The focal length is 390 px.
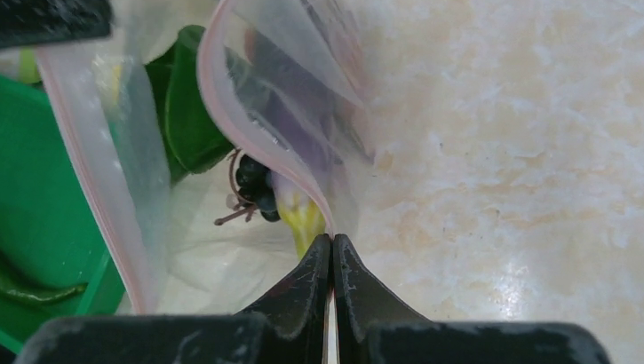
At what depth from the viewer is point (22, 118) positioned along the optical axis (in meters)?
0.52

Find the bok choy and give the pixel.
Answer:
[184, 106]

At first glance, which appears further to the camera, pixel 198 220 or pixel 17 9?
pixel 198 220

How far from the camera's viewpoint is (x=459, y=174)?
368 mm

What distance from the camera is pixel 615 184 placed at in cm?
33.1

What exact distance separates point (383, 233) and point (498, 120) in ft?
0.52

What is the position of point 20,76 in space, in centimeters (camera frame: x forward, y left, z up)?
(51.5, 38.8, 13.6)

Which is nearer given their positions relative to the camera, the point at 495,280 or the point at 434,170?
the point at 495,280

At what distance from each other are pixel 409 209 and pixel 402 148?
0.06m

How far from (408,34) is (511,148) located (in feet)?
0.53

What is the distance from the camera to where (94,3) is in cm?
13.0

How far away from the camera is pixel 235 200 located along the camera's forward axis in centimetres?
42.2

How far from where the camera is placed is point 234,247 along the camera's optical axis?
42.0 centimetres

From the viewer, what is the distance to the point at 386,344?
0.105 ft

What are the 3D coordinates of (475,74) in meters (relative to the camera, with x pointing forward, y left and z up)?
(0.381, -0.156, 0.109)

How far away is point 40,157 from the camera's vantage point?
49.7 centimetres

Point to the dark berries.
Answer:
(255, 178)

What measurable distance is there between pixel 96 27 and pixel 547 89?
1.229 ft
